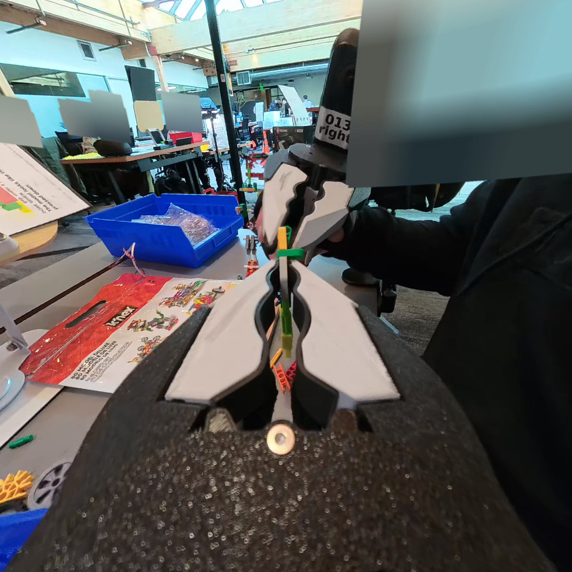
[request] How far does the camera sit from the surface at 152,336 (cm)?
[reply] 35.8 centimeters
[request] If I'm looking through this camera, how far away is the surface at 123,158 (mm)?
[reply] 1848 millimeters
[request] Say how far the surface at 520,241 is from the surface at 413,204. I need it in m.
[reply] 1.786 meters
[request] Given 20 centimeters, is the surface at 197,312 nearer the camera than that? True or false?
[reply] true
